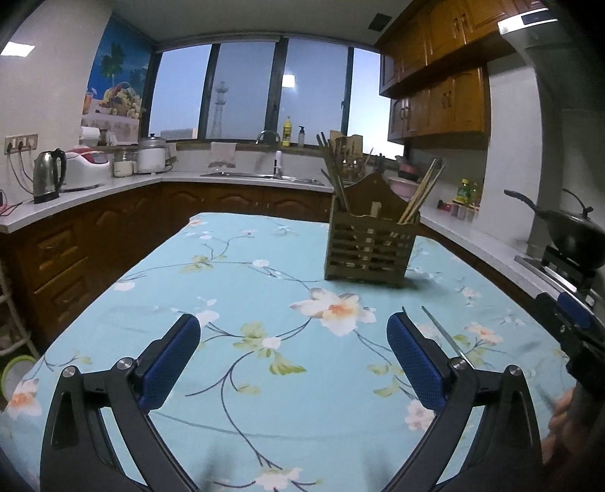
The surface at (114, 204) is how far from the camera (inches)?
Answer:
35.5 inches
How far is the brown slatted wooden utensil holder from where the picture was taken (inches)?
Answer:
14.0 inches
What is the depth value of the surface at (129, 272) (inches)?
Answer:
12.3 inches
